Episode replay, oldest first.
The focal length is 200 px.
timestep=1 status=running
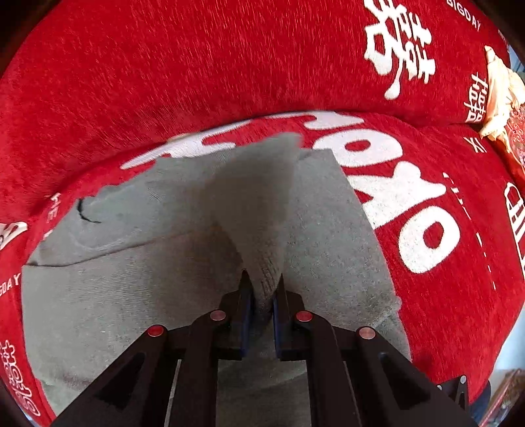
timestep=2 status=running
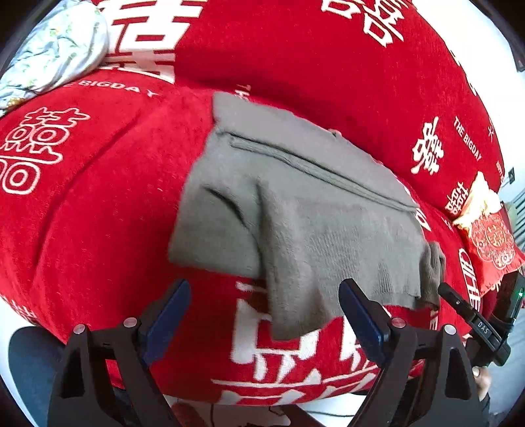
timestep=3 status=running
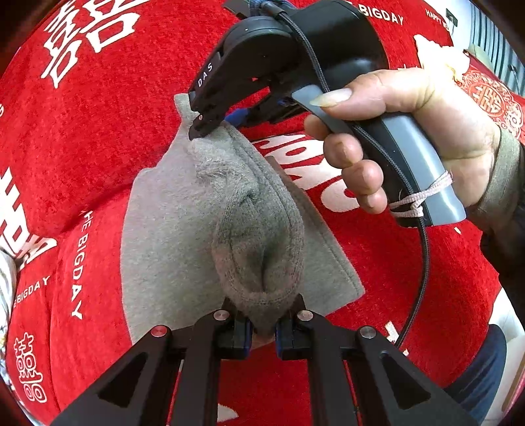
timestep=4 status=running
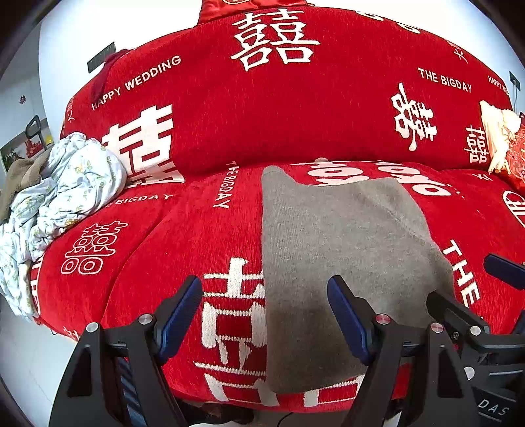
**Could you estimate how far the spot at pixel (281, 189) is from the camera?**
26.0 cm or so.

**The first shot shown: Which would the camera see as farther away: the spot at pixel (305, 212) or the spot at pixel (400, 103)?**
The farther one is the spot at pixel (400, 103).

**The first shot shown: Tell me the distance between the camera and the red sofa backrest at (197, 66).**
Roughly 13.2 cm.

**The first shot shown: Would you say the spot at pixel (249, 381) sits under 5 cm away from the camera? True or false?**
false

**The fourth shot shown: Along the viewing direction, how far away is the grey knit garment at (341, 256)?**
About 17.2 cm.

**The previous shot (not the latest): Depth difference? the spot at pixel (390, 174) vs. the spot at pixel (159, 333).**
Around 2.2 cm, I think.

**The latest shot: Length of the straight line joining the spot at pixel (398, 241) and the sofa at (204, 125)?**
The distance is about 54.7 cm.

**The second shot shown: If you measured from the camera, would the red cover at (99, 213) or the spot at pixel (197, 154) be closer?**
The nearer one is the red cover at (99, 213).

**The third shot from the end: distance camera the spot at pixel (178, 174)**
I'd say 17.9 cm.

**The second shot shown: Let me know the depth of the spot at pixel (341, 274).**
The camera is 16.1 cm from the spot at pixel (341, 274).

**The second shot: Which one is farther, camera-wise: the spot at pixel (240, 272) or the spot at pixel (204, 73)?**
That's the spot at pixel (204, 73).

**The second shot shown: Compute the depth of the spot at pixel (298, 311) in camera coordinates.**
11.6 cm.

